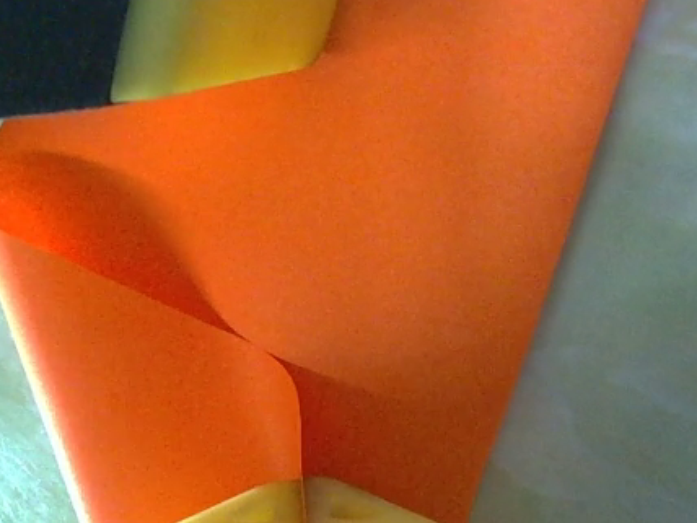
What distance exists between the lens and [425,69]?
0.085 m

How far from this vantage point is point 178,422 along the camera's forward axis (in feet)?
0.340

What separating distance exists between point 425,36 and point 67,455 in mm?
96

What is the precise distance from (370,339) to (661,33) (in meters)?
0.052

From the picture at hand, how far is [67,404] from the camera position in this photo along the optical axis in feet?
0.372

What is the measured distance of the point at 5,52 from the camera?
0.167 ft

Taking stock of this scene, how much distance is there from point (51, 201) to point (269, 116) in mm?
47

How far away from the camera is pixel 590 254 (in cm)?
8.0

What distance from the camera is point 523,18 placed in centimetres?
8.0

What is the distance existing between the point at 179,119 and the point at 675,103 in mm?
69

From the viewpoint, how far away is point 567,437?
8.2cm

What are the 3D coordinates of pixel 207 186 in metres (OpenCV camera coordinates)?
(-0.022, -0.012, 0.099)

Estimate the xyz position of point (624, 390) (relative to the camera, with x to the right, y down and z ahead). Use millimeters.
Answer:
(33, 15, 79)

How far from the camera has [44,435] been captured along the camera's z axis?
119 millimetres

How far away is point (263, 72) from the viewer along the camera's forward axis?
7.6 centimetres

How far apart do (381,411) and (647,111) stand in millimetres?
50

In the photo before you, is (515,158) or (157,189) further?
(157,189)

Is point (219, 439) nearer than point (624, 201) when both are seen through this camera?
No

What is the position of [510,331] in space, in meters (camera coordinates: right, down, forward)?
(0.020, 0.009, 0.083)

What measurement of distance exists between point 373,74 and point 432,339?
37mm
